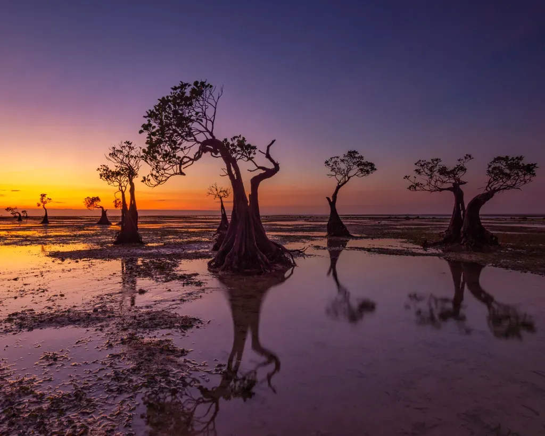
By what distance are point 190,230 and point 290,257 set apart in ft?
129

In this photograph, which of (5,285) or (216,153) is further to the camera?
(216,153)

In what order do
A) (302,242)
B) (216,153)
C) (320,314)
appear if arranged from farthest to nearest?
(302,242), (216,153), (320,314)

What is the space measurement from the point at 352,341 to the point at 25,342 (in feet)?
27.2

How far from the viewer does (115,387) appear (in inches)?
221

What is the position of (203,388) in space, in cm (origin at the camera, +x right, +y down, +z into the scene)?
(-127, 315, 562)

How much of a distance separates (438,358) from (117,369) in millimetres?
6933

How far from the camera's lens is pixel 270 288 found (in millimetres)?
13648

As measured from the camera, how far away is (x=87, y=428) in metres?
4.53

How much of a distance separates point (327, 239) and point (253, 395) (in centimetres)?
3355

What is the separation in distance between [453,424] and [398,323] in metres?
4.66

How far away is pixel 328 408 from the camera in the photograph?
16.5ft

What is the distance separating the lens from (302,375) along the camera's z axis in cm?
612

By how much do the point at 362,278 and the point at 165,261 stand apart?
13.1 meters

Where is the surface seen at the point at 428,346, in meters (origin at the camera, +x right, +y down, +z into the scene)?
(3.81, 3.15, 7.45)

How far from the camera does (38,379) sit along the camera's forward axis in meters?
5.90

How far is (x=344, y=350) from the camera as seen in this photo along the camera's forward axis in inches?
287

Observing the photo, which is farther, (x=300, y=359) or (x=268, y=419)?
(x=300, y=359)

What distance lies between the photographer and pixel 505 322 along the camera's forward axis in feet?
29.7

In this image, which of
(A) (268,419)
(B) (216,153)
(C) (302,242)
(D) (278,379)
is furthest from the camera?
(C) (302,242)

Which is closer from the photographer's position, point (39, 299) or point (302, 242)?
point (39, 299)

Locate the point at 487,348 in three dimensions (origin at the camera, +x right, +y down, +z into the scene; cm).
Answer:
(517, 312, 732)

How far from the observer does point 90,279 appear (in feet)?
49.9
